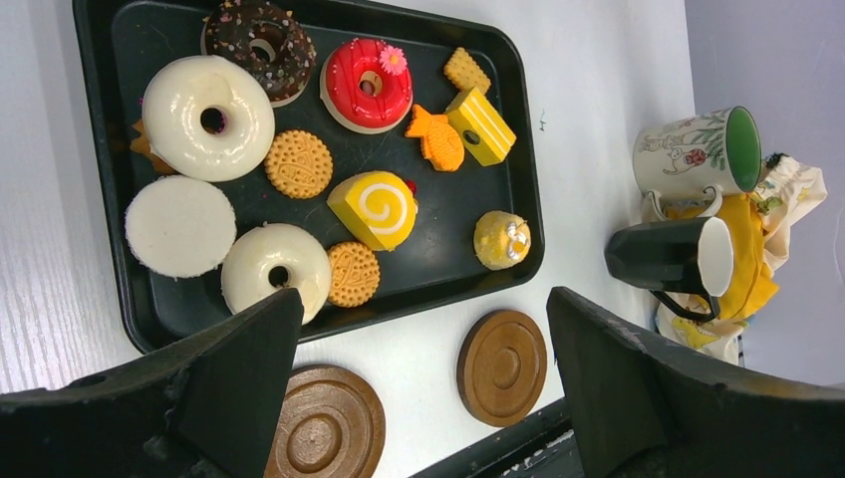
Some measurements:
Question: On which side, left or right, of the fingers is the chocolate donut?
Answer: Left.

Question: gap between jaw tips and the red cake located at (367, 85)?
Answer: Around 23.6 cm.

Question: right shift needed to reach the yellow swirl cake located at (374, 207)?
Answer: No.

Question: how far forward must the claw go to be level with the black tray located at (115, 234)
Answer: Around 6.8 cm.

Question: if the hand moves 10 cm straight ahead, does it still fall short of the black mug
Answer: Yes.

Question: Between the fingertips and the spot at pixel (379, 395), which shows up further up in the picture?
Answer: The fingertips.

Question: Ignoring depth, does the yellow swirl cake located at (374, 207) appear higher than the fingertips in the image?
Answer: Yes.

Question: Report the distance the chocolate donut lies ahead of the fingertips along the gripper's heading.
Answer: Around 20.1 cm.

